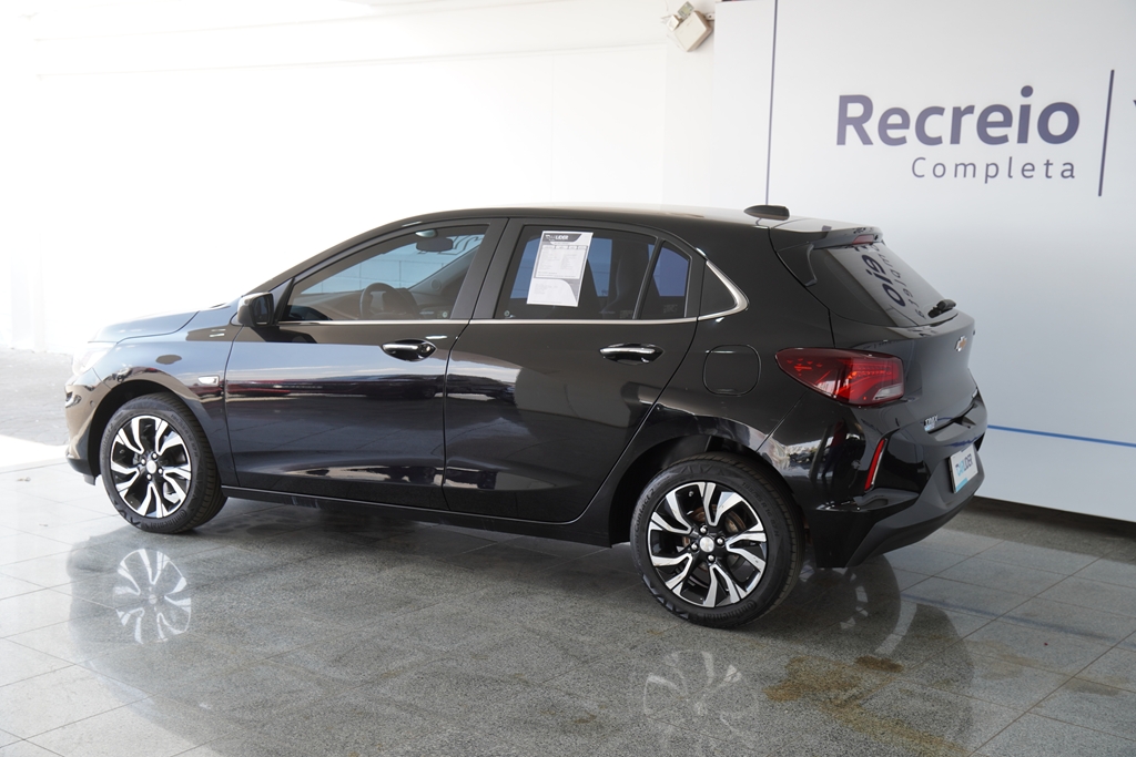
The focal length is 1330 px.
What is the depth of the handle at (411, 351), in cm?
511.9
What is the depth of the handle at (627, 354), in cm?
471.5
